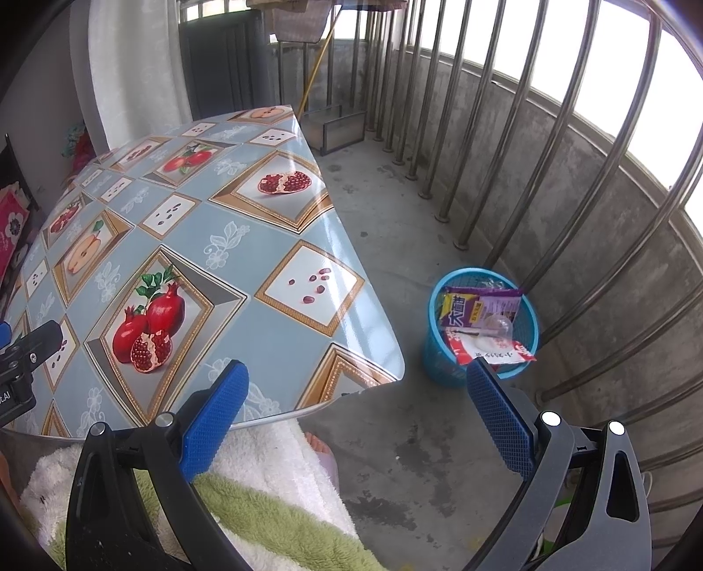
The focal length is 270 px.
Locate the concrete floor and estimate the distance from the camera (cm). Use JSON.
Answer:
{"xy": [395, 246], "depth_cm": 92.0}

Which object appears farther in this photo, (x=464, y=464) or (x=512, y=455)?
(x=464, y=464)

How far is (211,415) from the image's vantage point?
73 mm

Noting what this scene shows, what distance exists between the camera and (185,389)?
0.511 feet

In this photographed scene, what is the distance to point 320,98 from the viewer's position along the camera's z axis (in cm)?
143.4

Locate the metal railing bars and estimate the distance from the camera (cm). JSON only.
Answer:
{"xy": [536, 173], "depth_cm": 59.3}

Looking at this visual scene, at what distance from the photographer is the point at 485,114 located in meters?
0.680

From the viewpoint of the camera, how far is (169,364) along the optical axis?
0.164 metres

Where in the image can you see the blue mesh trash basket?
[439, 364]

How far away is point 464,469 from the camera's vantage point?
21.26 inches

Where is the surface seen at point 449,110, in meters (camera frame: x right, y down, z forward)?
(0.342, -0.679, 0.801)

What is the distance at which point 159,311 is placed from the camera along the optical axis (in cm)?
18.8

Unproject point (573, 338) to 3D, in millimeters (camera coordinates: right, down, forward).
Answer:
(654, 143, 618)

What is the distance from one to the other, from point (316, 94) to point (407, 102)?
0.762 meters

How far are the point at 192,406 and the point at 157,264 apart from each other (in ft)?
0.712

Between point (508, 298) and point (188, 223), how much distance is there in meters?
0.644

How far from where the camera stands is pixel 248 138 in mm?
377

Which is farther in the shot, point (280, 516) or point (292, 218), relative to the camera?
point (292, 218)

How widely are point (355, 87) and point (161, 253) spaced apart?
5.754ft

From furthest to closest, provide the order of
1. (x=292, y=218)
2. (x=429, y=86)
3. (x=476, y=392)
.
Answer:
1. (x=429, y=86)
2. (x=292, y=218)
3. (x=476, y=392)
